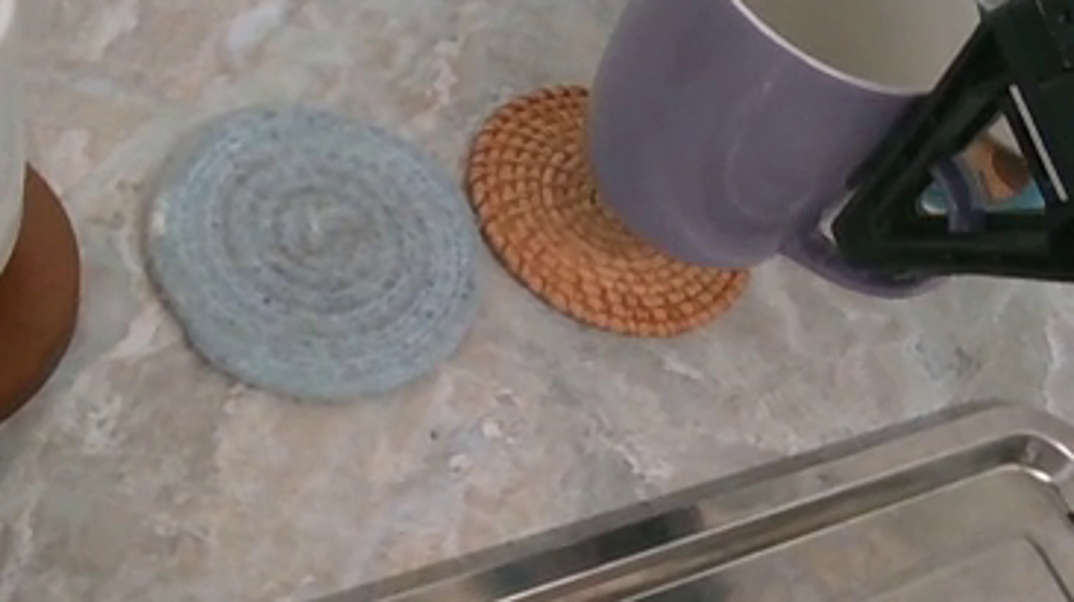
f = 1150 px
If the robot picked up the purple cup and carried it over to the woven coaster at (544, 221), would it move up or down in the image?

Down.

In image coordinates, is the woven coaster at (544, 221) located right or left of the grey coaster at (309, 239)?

Right.

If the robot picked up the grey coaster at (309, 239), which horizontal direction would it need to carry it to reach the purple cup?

Right.

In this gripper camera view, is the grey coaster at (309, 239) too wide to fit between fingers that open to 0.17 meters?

No.

